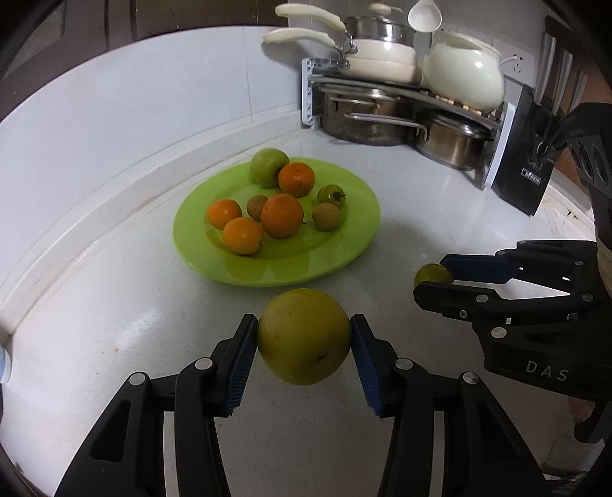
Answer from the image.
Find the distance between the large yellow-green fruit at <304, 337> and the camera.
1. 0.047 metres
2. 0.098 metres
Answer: 2
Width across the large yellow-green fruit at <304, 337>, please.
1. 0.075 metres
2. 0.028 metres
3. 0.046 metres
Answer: 3
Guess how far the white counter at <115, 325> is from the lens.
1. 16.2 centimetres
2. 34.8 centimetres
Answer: 1
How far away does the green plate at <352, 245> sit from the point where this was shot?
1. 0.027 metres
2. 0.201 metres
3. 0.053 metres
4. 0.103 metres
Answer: 2
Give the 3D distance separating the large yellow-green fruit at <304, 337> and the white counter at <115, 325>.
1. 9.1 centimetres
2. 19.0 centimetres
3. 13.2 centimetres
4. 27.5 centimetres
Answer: 2
